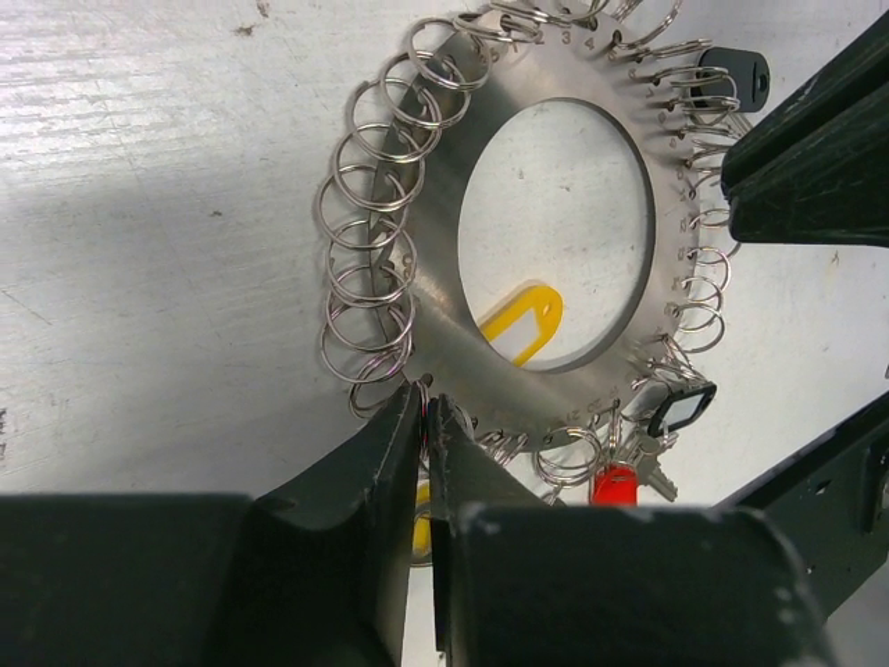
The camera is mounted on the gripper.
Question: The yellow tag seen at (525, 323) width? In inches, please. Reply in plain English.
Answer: The width of the yellow tag seen at (525, 323) is 1 in.

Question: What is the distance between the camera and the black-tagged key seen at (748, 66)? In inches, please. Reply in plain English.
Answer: The range from the camera to the black-tagged key seen at (748, 66) is 8 in.

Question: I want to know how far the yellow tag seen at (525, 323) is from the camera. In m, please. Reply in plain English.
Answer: Relative to the camera, the yellow tag seen at (525, 323) sits at a depth of 0.18 m.

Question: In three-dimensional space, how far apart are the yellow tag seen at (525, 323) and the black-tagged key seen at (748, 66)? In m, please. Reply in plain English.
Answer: The distance from the yellow tag seen at (525, 323) to the black-tagged key seen at (748, 66) is 0.14 m.

